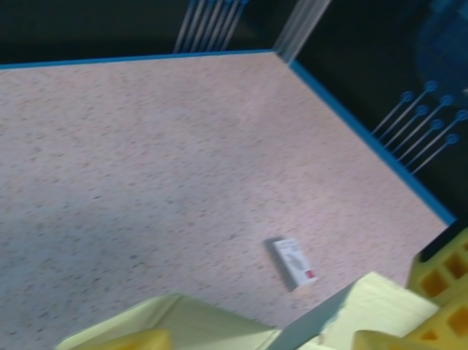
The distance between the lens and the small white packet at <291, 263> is 39 cm.
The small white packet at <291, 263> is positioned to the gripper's right.
